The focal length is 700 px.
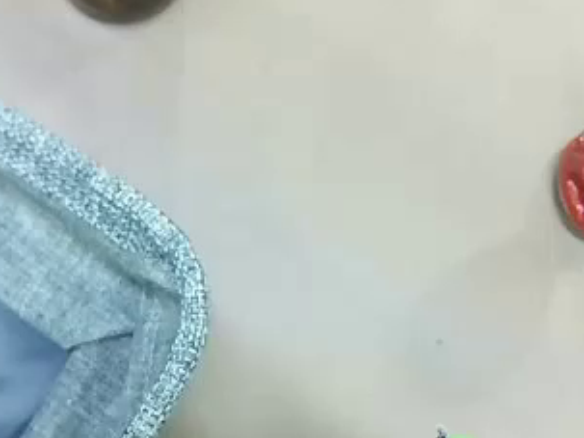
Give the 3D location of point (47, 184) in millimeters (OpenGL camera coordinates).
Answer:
(-63, 10, -174)

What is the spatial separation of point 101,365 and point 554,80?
0.803 feet

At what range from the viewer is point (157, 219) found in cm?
16.6

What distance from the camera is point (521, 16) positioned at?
326 millimetres

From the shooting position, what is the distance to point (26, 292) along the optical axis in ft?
0.762

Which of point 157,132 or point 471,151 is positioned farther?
point 471,151

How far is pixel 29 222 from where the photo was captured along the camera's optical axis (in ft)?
0.752

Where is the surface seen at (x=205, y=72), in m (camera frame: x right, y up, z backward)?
(-0.034, 0.060, -0.279)

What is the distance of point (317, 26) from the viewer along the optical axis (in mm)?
296

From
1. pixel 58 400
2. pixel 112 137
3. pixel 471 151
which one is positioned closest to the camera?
pixel 58 400

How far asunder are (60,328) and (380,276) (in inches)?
4.94

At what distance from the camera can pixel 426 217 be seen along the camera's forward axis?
0.289m

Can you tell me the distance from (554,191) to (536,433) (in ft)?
0.354

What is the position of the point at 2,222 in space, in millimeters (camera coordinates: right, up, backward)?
(-100, 0, -230)

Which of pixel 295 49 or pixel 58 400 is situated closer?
pixel 58 400

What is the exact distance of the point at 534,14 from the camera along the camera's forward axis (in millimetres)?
329

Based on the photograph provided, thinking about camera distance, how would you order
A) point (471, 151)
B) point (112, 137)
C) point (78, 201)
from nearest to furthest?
1. point (78, 201)
2. point (112, 137)
3. point (471, 151)

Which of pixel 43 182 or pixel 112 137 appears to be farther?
pixel 112 137

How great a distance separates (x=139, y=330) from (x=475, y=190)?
0.513 ft

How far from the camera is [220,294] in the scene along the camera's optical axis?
26.1cm

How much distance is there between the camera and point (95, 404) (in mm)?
220

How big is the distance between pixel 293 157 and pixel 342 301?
0.060 meters

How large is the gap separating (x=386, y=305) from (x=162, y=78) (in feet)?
0.417
